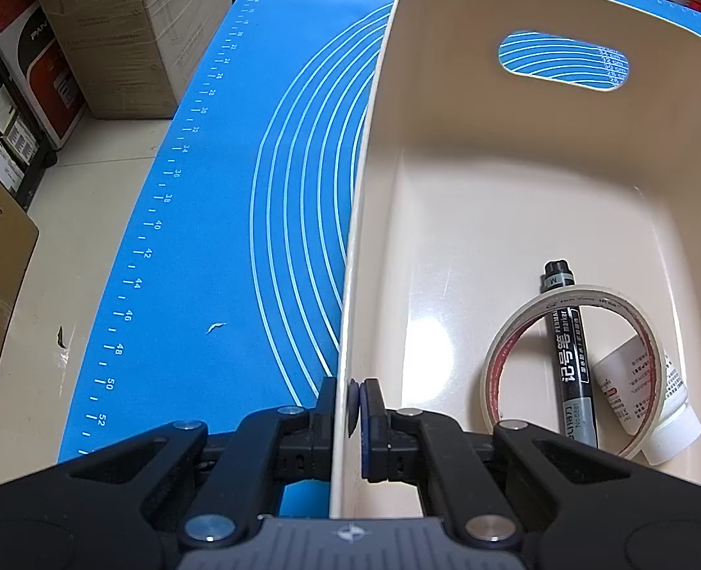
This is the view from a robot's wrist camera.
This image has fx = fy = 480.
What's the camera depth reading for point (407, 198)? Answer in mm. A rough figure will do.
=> 267
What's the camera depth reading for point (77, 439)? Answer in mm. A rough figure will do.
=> 206
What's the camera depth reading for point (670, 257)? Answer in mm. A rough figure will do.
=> 247
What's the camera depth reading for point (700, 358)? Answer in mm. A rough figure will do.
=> 213
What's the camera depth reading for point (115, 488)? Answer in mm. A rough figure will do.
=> 63
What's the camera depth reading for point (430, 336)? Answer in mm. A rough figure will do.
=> 232
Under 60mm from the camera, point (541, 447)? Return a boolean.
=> False
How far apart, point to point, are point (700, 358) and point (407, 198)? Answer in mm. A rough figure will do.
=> 195
